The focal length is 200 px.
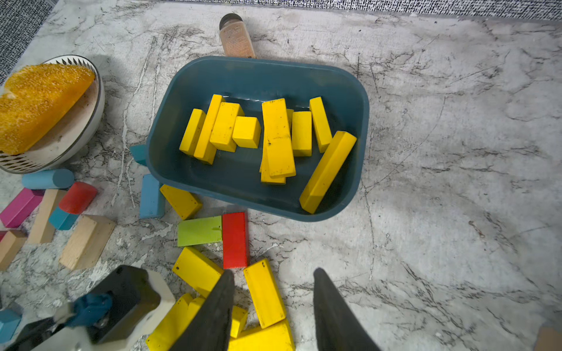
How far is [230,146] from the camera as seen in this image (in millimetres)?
265

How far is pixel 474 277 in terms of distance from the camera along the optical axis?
20.5 centimetres

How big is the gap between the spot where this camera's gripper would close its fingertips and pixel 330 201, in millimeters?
144

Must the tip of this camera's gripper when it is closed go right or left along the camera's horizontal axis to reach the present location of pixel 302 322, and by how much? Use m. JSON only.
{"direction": "right", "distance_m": 0.032}

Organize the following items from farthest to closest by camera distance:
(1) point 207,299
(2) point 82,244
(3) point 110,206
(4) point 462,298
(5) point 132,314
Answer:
(3) point 110,206 > (2) point 82,244 > (4) point 462,298 > (5) point 132,314 > (1) point 207,299

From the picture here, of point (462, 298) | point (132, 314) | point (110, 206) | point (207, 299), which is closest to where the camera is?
point (207, 299)

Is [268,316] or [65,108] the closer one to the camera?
[268,316]

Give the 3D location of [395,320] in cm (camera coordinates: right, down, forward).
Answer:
(12.8, 14.6, 20.6)

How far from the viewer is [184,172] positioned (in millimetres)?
277

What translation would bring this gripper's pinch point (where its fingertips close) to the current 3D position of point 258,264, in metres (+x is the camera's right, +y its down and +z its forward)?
(-0.019, 0.052, 0.134)

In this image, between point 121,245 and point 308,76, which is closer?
point 308,76

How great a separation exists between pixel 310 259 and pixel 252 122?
0.176 meters

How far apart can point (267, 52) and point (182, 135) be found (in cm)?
18.9

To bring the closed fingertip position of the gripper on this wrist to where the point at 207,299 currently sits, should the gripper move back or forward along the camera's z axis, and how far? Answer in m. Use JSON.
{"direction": "back", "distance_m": 0.021}

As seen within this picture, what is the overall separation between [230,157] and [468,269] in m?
0.301

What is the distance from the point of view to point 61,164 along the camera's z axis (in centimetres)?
33.5

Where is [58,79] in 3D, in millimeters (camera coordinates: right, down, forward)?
(-331, -131, 302)

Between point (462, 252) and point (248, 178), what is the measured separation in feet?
0.839

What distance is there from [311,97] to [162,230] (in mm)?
265

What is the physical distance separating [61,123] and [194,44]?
27.3cm

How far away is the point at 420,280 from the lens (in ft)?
0.694

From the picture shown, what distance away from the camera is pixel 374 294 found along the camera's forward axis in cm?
21.5

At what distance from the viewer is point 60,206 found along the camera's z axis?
0.281 meters

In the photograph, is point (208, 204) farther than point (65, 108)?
No

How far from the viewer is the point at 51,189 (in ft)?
1.007

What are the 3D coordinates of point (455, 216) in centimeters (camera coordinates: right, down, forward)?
(20.6, 4.9, 22.2)

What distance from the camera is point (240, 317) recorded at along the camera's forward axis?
0.211 metres
